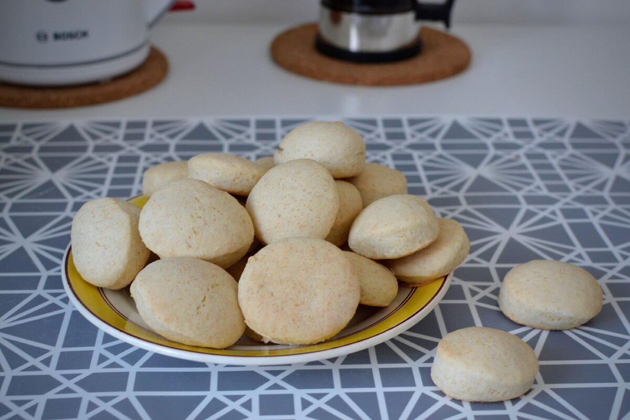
**Question:** How long is the round cork mat at (371, 74)?
**Answer:** 0.179 m

**Question:** At what distance from the camera does the round cork mat at (371, 74) appear?
**Answer:** 0.967 m

**Question:** what length is the plate of biscuits at (263, 253)
**Answer:** 0.218 m

**Question:** will need to grip the pale baked cookie at (298, 291), how wide is it
**Answer:** 0.062 m

**Question:** I need the actual distance from the yellow rimmed plate at (248, 350) to the pale baked cookie at (298, 291), not the on-screen one.
**Answer:** 0.039 m

